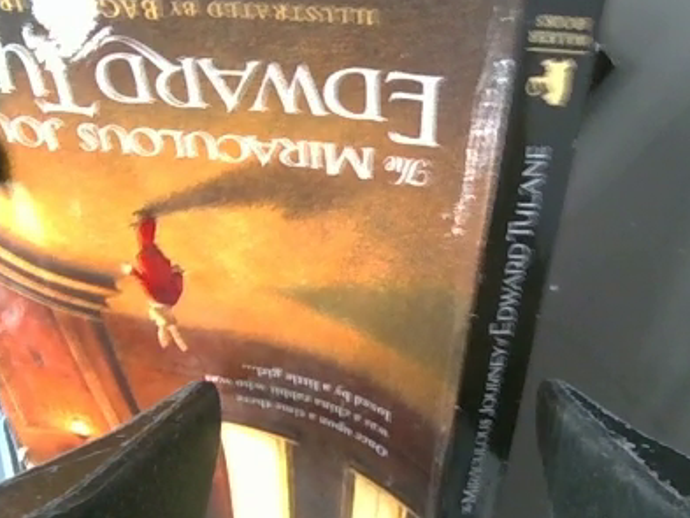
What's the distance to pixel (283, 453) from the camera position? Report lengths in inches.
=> 6.0 in.
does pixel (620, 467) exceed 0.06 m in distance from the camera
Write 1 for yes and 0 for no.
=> 1
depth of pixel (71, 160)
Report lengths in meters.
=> 0.129 m.
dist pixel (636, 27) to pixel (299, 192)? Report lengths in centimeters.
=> 18.8 cm.
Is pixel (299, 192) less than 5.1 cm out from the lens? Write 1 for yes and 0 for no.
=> 0
